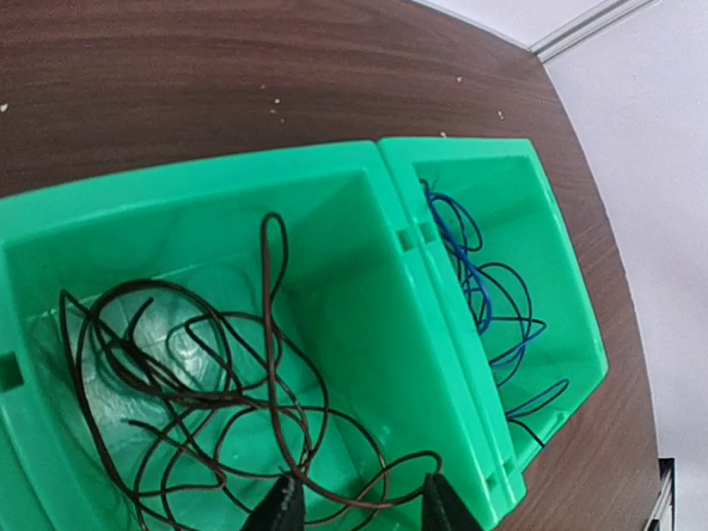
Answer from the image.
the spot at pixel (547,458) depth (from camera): 27 centimetres
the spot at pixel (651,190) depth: 47 centimetres
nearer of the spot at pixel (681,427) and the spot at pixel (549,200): the spot at pixel (549,200)
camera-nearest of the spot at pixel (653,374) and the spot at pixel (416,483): the spot at pixel (416,483)
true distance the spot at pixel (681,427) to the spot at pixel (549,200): 57 centimetres
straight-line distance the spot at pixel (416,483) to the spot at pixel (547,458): 19 centimetres
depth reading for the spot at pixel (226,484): 14 centimetres
